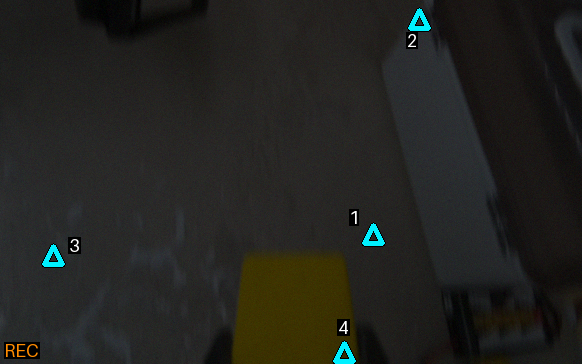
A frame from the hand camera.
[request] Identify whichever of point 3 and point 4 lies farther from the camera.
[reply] Point 3 lies farther out.
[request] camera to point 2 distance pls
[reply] That's 16.9 inches.
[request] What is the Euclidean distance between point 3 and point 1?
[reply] My estimate is 13.4 inches.
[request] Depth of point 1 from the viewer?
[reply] About 17.5 inches from the camera.
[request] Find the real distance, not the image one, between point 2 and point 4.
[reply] I get 17.2 inches.
